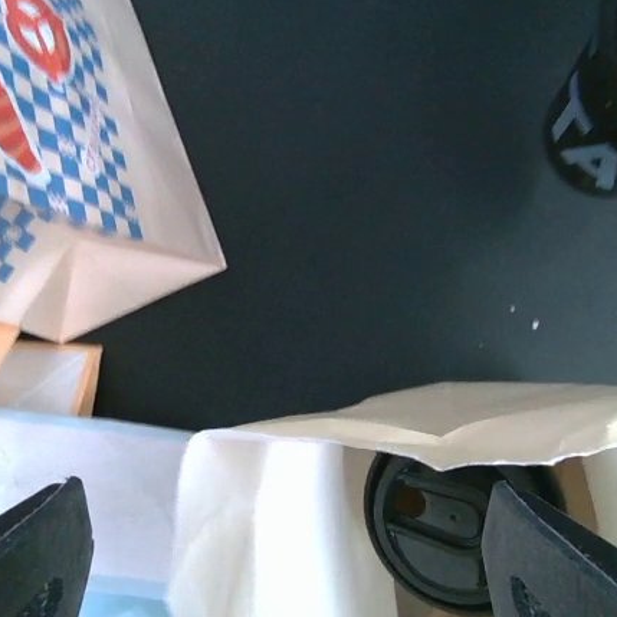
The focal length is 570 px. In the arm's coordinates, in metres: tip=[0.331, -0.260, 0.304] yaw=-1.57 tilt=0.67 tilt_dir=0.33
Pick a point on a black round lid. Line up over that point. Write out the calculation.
Black round lid: at (424, 512)
Going straight down, the gripper lands at: (387, 460)
Gap right in the picture ≈ 0.016 m
Gap up in the picture ≈ -0.023 m
Picture right, in the arm's axes = (cos(yaw), sin(yaw)) = (cos(-1.57), sin(-1.57)) = (0.001, -1.000)
Picture up, in the arm's axes = (-sin(yaw), cos(yaw)) = (1.000, 0.001)
Move = gap right * picture right + gap up * picture up = 0.016 * (0.001, -1.000) + (-0.023) * (1.000, 0.001) = (-0.023, -0.016) m
New position = tip + move = (0.331, -0.260) + (-0.023, -0.016) = (0.308, -0.276) m
Length of the move = sqrt((-0.023)^2 + (-0.016)^2) = 0.028 m
Lined up before the move (within 0.02 m)? 0.028 >= 0.02, so no
